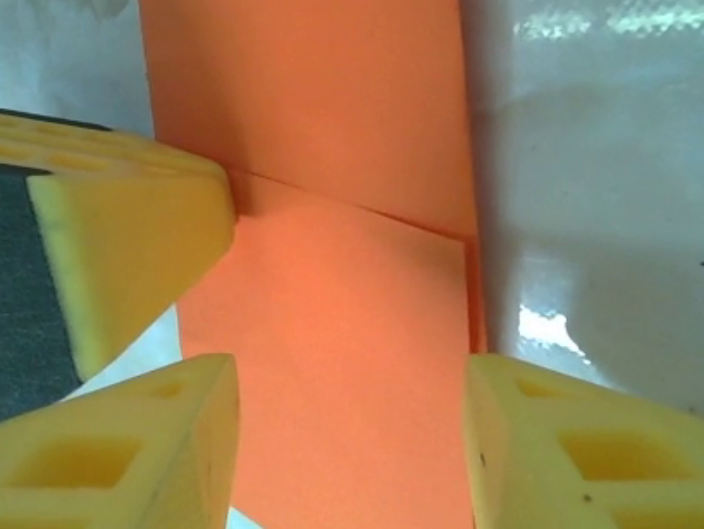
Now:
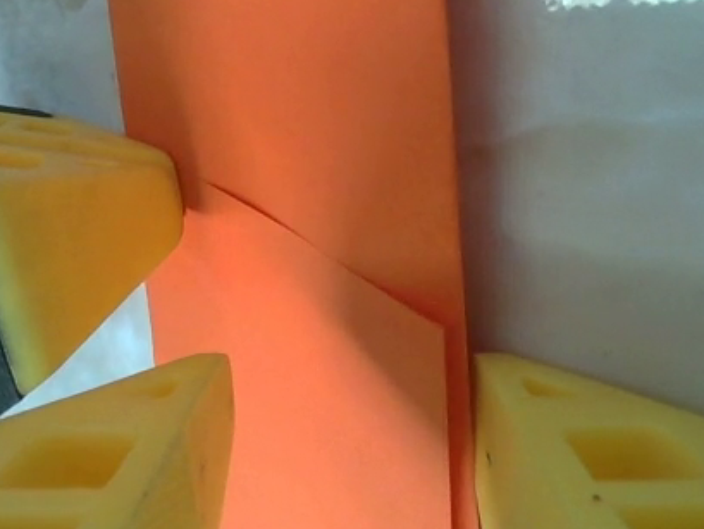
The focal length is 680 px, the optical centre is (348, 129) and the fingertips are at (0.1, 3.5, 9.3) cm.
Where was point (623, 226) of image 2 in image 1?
[603, 169]
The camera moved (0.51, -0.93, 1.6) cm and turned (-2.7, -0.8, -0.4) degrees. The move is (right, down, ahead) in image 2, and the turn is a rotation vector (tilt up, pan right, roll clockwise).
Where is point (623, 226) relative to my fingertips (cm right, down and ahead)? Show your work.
Match in image 1: (603, 169)
Lens distortion: small
With the camera's turn undone = (603, 169) rotated by (2.7, 0.8, 0.4) degrees = (613, 139)
Disparity in y = 139 - 226 = -87 px
Pixels from centre = 139 - 129 = 10 px
Depth = (focal length × move down - pixels from centre × move ahead) / disparity = (680 × (-0.93) - 10 × 1.6) / (-87) = (-632.4 - 16) / (-87) = -648.4 / (-87) = 7.5 cm
Right of the camera = (x - centre x) × depth / focal length = (623 - 348) × 7.5 / 680 = 3.0 cm
Down from the camera = (y - centre y) × depth / focal length = (226 - 129) × 7.5 / 680 = 1.1 cm
From the fingertips = (right, down, depth) - fingertips = (3.0, 1.1, 7.5) - (0.1, 3.5, 9.3) = (2.9, -2.4, -1.8) cm
Between the fingers? no
